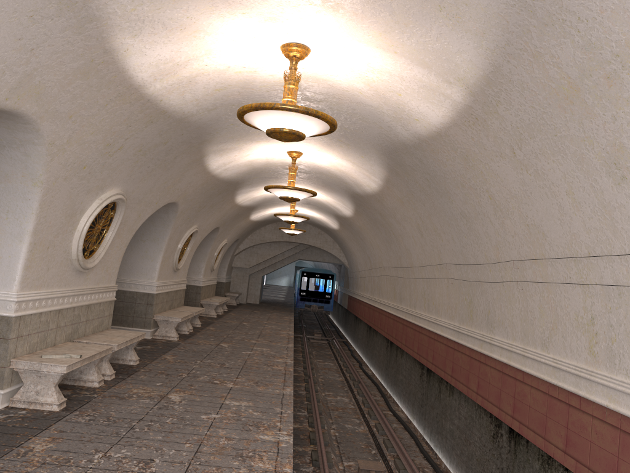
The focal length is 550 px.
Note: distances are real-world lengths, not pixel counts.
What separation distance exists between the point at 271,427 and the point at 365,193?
21.1ft

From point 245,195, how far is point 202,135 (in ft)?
21.7

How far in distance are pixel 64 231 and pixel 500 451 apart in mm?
5956

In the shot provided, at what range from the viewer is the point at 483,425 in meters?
7.29

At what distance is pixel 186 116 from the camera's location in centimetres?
704

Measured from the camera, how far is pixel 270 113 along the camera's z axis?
5.10 m

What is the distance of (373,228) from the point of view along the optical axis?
1409 centimetres

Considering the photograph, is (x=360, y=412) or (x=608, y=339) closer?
(x=608, y=339)

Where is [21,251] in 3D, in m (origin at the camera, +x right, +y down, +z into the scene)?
(-3.17, 0.16, 5.90)

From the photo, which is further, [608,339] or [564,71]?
[608,339]

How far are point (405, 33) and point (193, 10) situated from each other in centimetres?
179

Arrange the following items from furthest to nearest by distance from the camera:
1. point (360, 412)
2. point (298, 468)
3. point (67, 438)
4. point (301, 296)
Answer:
point (301, 296), point (360, 412), point (298, 468), point (67, 438)

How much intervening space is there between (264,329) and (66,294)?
9.14 meters

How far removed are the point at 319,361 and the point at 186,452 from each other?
13.5m

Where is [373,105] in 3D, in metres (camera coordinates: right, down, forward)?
(0.70, -1.58, 6.58)

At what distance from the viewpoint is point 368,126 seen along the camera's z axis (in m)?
7.44

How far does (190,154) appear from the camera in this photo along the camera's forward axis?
867cm

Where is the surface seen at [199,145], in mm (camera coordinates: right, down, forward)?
(-1791, -1418, 8470)

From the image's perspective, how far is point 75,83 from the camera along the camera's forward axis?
4831 millimetres

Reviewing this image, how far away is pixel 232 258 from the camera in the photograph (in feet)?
80.3

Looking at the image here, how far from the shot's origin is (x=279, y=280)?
6216cm

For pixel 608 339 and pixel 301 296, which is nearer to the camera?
pixel 608 339

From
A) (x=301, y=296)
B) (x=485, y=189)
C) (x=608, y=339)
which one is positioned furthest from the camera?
(x=301, y=296)
